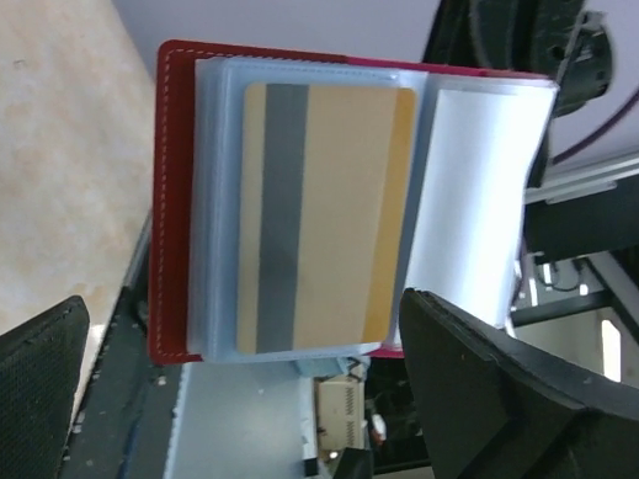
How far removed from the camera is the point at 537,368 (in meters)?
0.097

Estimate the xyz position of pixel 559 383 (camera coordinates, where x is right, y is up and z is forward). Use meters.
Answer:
(0.037, -0.022, 0.088)

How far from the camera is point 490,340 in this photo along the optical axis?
0.111 m

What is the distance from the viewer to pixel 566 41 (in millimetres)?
263

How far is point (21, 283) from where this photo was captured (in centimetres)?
33.7

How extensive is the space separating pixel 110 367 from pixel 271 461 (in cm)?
38.4

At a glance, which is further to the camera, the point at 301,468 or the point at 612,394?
the point at 301,468

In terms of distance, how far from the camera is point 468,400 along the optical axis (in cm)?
10.8

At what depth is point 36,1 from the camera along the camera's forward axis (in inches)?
17.65

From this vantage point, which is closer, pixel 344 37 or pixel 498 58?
pixel 498 58

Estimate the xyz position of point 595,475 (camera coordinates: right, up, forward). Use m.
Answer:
(0.034, -0.029, 0.071)

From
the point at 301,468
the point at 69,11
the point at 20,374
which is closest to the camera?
the point at 20,374

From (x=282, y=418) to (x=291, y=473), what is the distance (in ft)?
0.265

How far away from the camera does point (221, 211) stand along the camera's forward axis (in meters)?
0.162

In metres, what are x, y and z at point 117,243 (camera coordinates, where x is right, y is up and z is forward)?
(-0.191, -0.004, 0.483)

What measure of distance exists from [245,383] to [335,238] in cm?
57.9

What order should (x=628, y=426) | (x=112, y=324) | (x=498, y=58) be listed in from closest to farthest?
1. (x=628, y=426)
2. (x=498, y=58)
3. (x=112, y=324)

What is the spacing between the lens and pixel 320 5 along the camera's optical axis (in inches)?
27.74

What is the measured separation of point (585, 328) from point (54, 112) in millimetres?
5482

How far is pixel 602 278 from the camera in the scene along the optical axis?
4.856 metres

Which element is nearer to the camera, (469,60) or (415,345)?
(415,345)

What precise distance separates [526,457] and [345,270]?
0.099 m

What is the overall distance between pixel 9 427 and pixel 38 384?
1.3cm
